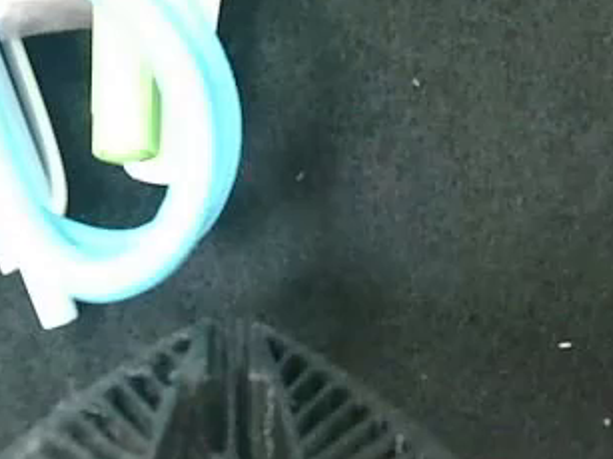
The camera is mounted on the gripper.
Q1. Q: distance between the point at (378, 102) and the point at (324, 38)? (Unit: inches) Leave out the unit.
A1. 0.6

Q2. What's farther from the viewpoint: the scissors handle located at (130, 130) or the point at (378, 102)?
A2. point at (378, 102)

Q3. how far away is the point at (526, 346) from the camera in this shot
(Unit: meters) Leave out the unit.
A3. 0.164

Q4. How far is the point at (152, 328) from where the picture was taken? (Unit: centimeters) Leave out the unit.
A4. 15.9

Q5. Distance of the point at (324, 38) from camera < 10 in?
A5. yes

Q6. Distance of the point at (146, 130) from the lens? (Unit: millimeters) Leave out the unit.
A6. 142

